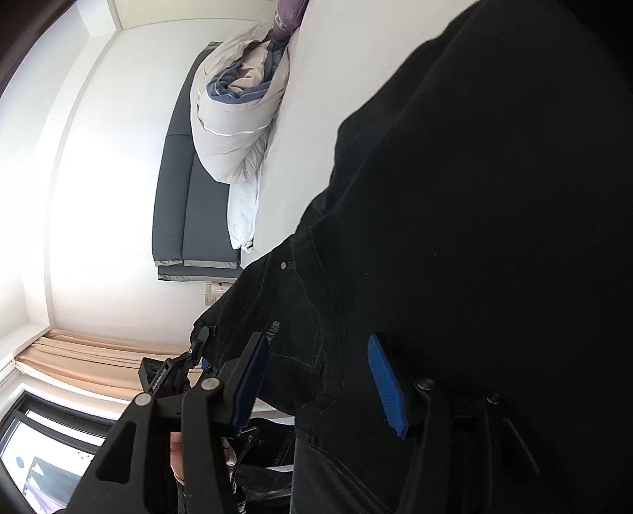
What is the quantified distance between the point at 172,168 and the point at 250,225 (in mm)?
846

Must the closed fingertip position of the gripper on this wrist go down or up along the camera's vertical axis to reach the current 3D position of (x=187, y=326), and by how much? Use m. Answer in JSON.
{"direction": "down", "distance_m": 0.363}

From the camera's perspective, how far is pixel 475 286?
0.083 m

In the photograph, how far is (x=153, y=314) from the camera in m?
1.594

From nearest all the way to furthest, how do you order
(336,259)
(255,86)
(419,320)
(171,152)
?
(419,320) < (336,259) < (255,86) < (171,152)

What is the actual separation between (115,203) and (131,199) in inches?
6.32

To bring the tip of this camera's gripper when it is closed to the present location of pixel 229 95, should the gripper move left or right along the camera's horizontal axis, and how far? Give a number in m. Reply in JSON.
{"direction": "left", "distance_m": 0.254}

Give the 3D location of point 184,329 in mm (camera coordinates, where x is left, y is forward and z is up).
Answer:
(1013, 1683, -427)

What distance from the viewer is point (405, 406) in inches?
2.71

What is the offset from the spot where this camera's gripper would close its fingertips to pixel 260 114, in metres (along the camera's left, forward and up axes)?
(0.181, 0.548, 0.572)

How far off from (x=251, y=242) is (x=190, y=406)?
1.084 m

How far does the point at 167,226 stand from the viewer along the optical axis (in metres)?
1.418

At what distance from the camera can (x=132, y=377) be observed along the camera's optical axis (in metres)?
1.221

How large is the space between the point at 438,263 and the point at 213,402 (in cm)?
10.6

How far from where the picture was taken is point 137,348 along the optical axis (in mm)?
1463

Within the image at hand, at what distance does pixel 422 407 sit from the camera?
6.9 centimetres

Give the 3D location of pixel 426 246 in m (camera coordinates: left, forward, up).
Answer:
(-0.051, 0.104, 0.013)

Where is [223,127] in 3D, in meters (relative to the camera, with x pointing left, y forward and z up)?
(0.303, 0.672, 0.493)

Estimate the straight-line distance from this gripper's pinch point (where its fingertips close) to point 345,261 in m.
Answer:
0.054

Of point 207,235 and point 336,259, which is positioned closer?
point 336,259

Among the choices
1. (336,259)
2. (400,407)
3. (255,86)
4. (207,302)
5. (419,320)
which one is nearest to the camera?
(400,407)

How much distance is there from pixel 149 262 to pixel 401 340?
1905 mm

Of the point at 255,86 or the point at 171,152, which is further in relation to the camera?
the point at 171,152

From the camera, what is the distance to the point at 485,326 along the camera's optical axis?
7.8 centimetres

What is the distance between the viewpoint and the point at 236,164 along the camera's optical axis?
905 mm

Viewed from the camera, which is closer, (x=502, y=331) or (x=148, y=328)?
(x=502, y=331)

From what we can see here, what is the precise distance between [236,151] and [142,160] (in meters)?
1.229
